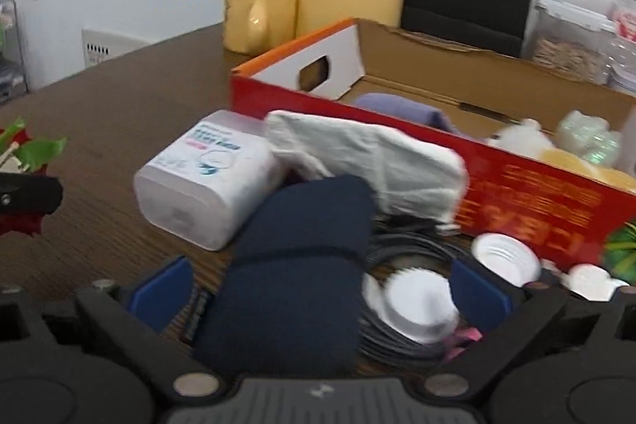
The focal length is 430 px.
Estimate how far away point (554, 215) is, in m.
0.219
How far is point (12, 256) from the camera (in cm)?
20.4
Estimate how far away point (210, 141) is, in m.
0.252
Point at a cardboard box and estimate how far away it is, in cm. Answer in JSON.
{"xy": [569, 217], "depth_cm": 21.5}
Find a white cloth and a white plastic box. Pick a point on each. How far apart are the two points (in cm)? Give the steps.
White cloth: pixel (419, 179), depth ≈ 22.1 cm
White plastic box: pixel (200, 189), depth ≈ 21.8 cm
Gap in the image plane ≈ 11.5 cm
Depth gap = 22.1 - 21.8 = 0.3 cm
Straight-line distance = sqrt(gap in the image plane^2 + depth gap^2) = sqrt(11.5^2 + 0.3^2) = 11.5 cm
